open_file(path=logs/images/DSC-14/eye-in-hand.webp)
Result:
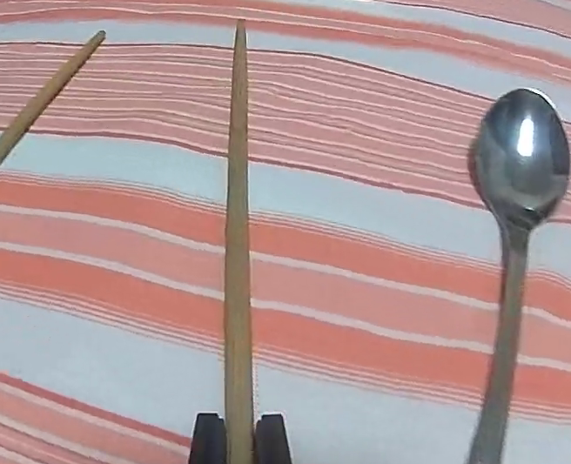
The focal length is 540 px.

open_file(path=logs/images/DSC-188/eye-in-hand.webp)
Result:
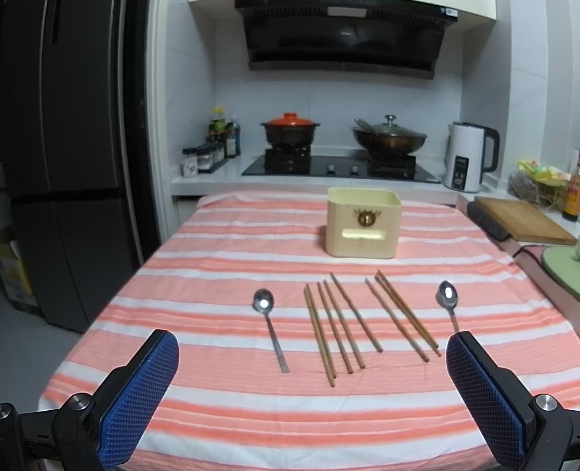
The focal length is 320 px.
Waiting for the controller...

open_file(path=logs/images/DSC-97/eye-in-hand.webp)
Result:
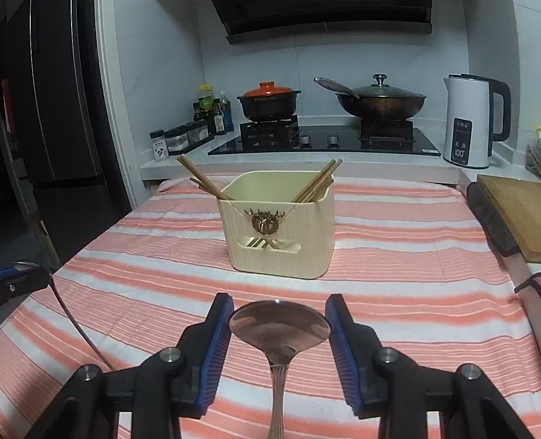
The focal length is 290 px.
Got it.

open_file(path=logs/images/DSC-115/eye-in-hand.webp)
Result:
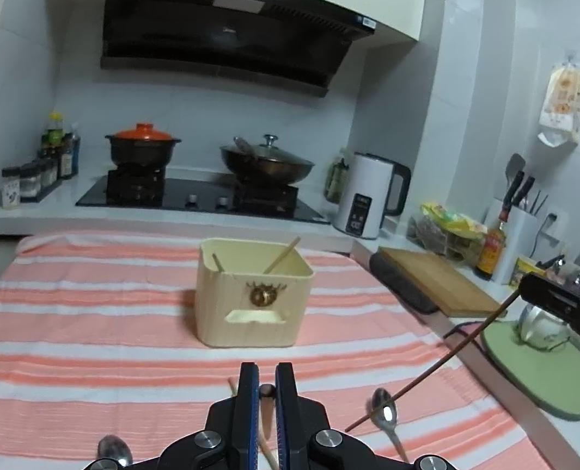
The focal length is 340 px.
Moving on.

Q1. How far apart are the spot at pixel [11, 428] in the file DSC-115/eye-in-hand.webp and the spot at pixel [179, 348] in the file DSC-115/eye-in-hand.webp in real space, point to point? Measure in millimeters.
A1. That's roughly 264 millimetres.

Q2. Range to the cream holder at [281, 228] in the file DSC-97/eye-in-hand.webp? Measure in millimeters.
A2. 390 millimetres.

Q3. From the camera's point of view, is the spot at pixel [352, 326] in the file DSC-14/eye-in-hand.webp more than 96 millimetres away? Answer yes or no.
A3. yes

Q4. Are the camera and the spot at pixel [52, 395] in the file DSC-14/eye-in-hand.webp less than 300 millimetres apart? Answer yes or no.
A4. yes

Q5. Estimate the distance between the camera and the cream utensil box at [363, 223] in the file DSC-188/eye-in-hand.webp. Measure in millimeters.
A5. Its depth is about 665 millimetres.

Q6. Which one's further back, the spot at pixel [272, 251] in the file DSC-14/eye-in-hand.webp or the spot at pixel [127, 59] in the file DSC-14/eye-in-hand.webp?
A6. Probably the spot at pixel [127, 59] in the file DSC-14/eye-in-hand.webp.

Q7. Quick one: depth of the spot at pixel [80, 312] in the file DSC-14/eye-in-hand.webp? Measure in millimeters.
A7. 146 millimetres, roughly.

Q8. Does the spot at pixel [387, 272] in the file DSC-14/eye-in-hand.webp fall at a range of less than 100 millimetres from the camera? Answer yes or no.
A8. no

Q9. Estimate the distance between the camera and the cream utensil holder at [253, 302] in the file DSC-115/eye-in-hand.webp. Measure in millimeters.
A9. 456 millimetres or so.

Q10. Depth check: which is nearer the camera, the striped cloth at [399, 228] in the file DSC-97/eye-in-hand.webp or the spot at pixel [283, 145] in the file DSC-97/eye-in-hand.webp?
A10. Going with the striped cloth at [399, 228] in the file DSC-97/eye-in-hand.webp.

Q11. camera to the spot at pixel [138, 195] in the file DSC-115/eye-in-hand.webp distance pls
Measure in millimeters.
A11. Looks like 925 millimetres.

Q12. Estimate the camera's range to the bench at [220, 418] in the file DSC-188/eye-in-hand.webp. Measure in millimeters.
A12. I'd estimate 325 millimetres.

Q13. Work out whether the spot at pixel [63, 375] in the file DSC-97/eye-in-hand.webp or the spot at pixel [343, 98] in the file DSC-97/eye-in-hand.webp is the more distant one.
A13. The spot at pixel [343, 98] in the file DSC-97/eye-in-hand.webp is deeper.

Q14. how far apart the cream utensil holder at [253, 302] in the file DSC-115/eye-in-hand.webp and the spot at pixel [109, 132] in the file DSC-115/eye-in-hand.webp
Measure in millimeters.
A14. 1080 millimetres

